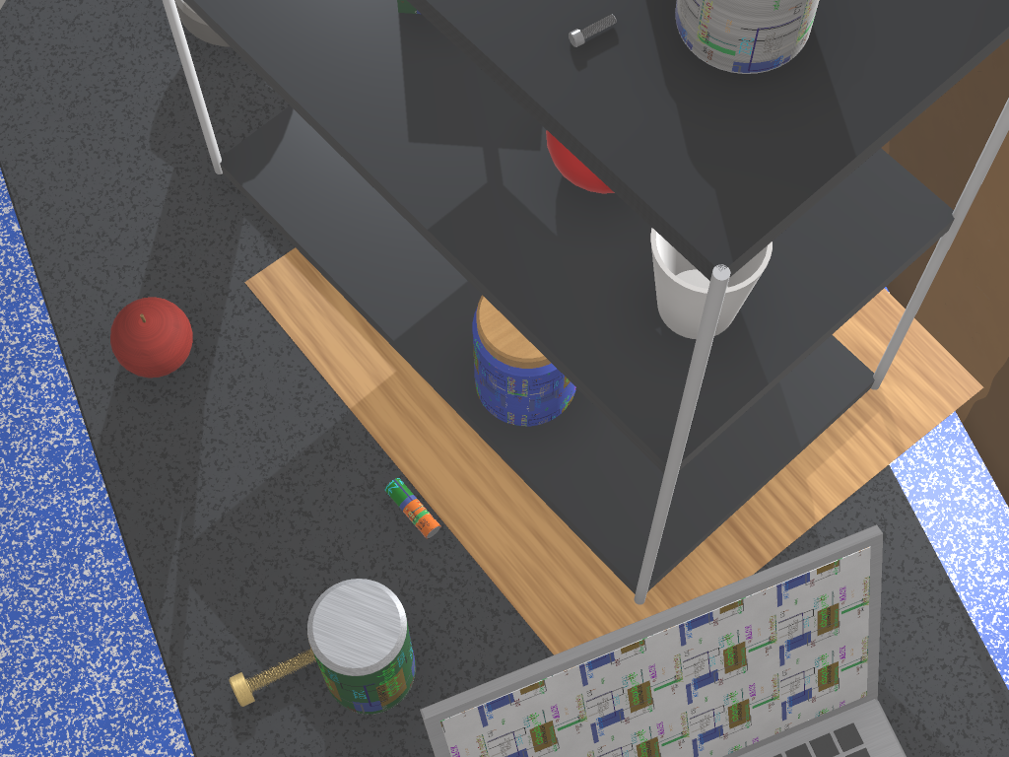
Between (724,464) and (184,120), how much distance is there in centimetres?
53.5

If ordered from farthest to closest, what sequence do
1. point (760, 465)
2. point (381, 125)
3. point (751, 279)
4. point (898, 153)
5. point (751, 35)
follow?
point (898, 153), point (760, 465), point (381, 125), point (751, 279), point (751, 35)

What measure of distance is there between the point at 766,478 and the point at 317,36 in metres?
0.463

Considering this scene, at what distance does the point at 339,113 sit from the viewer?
1.102 metres

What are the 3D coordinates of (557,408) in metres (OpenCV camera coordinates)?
(0.039, 0.022, 1.269)

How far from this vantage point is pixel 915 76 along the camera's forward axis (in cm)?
81.2

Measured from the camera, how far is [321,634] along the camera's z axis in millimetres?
1116

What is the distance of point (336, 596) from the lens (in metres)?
1.126

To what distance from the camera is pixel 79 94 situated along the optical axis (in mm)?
1429

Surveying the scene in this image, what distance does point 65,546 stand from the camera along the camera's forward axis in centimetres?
190.7

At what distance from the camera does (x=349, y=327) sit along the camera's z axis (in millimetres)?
1339

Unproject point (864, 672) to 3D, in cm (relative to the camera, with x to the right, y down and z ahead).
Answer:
(25.0, 20.4, 117.9)

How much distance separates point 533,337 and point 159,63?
560 millimetres

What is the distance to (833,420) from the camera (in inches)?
51.07

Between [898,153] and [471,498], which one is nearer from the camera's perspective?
[471,498]

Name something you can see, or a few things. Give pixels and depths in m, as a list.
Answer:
- battery [412, 508]: 1.265 m
- can [363, 646]: 1.113 m

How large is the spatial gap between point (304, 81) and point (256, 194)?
27.0cm

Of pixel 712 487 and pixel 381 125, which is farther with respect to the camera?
pixel 712 487
